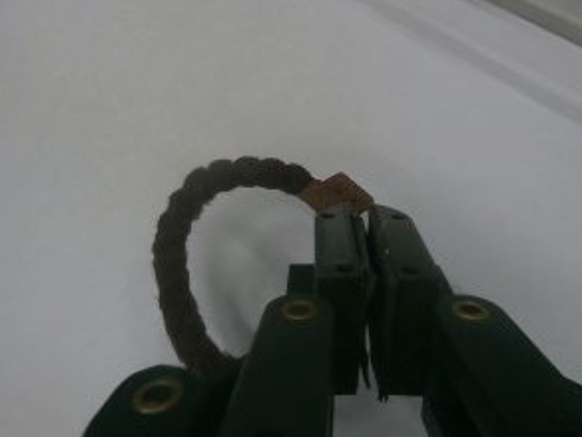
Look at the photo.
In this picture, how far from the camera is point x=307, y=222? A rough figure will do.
0.15 metres

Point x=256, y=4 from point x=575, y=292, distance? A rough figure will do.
0.18 metres

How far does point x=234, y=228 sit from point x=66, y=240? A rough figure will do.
0.06 metres

